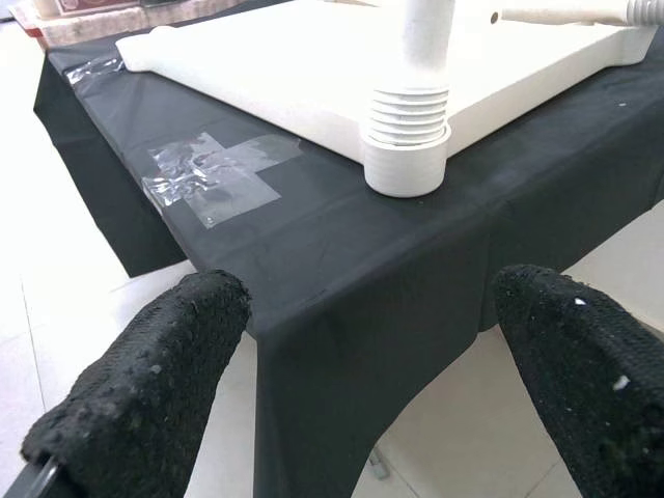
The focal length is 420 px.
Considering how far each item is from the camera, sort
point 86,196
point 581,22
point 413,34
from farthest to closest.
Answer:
1. point 86,196
2. point 581,22
3. point 413,34

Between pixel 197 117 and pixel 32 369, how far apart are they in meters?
1.047

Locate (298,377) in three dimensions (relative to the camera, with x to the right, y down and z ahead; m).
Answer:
(-0.022, 0.069, 0.224)

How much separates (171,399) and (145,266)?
1.147 metres

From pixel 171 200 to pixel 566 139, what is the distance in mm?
297

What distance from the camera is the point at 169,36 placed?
0.550 m

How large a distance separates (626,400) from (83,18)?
1.330m

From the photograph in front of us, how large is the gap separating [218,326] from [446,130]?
0.214 m

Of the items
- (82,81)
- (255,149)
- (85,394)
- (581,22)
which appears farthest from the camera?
(82,81)

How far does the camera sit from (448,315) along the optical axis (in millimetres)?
283

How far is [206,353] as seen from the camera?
0.080m

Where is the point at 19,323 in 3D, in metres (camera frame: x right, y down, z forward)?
(-0.947, 0.226, 1.231)

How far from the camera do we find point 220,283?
0.301 feet

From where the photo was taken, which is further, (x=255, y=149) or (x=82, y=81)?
(x=82, y=81)

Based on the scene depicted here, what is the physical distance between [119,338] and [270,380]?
0.153m

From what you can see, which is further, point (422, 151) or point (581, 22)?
point (581, 22)

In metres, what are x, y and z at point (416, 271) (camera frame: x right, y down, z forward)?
(0.045, 0.014, 0.246)

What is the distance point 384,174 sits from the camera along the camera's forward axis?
269 millimetres

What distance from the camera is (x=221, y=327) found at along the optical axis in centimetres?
8.8

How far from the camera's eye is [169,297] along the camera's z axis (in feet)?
0.267

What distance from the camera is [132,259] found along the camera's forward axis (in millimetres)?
1083

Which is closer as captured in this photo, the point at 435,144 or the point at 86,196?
the point at 435,144

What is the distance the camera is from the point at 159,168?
1.114 feet
